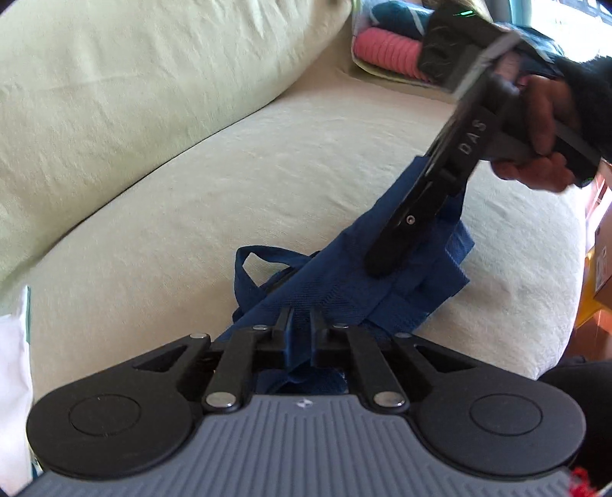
- Which is further off, pixel column 544, row 231 or the sofa seat cushion at column 268, row 161? Answer in a sentence.
- I'd go with the sofa seat cushion at column 268, row 161.
- which of pixel column 383, row 88 and pixel column 186, row 78 does the camera see from farther away
Answer in a sentence.
- Pixel column 383, row 88 is further away.
- What's the z-distance of pixel column 433, row 285 from the camera? Tell me briefly.
- Close to 159 millimetres.
- How far away from the viewer does pixel column 331, row 159 sit? Tell me briefly.
- Close to 327 millimetres.
- Need depth of pixel column 279, row 76 from the camera. Tell me briefly.
- Maybe 459 millimetres.
- How far into the scene is pixel column 306, row 284, counting from the camera? Answer in a sentence.
- The camera is 150 millimetres from pixel column 306, row 284.
